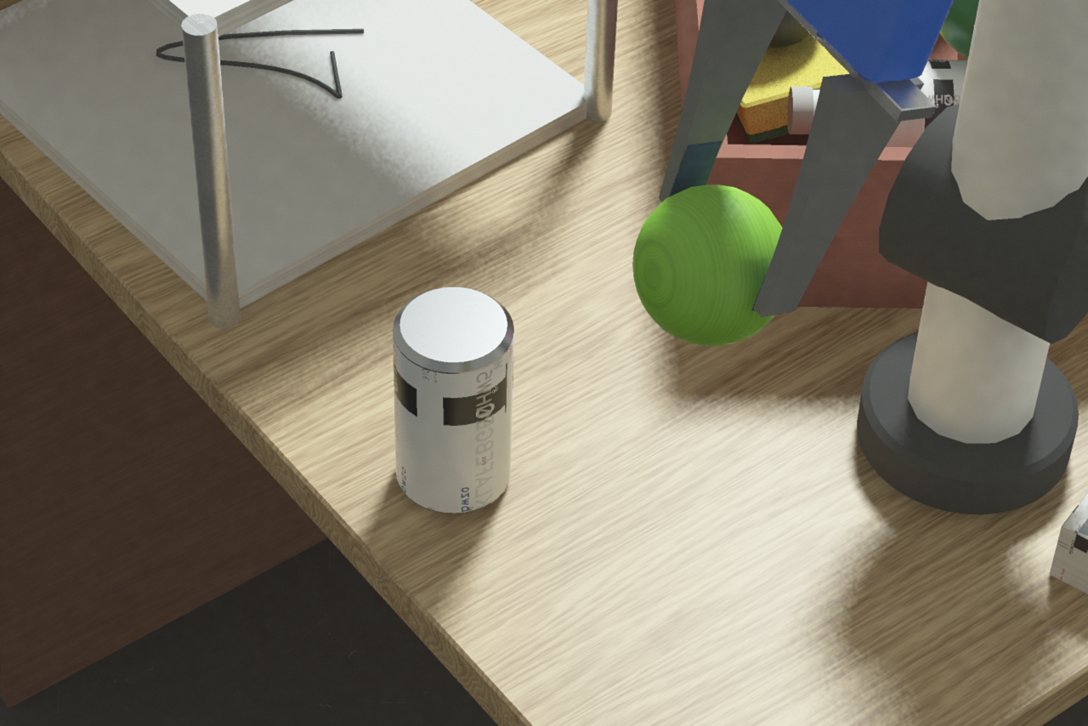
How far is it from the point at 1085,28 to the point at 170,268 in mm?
611

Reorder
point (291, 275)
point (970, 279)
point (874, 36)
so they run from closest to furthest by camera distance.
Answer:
point (874, 36) < point (970, 279) < point (291, 275)

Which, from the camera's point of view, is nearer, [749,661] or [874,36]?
[874,36]

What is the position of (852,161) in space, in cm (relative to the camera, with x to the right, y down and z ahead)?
(12.2, -7.9, 102.1)

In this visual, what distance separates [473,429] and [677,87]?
16.28 inches

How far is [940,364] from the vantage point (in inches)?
56.89

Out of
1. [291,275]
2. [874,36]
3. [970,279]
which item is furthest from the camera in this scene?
[291,275]

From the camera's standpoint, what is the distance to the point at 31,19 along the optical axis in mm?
1754

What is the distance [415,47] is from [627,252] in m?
0.23

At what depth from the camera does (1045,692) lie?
139.3cm

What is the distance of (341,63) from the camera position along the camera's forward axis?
173.0 cm

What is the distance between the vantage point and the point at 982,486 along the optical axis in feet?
4.79

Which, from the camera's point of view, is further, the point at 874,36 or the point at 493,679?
the point at 493,679

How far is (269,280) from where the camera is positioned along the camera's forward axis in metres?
1.59

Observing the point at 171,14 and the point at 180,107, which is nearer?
the point at 171,14

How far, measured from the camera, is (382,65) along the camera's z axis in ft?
5.68

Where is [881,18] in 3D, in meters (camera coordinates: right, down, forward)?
(0.126, -0.129, 0.969)

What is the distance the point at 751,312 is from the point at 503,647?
1.282 ft

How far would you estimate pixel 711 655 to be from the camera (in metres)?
1.41

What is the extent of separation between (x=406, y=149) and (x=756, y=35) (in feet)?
2.06

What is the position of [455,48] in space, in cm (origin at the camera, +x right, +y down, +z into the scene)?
(-6.0, -21.1, 174.4)

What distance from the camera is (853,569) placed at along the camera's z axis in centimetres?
145.1

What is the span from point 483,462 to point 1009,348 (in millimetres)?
296
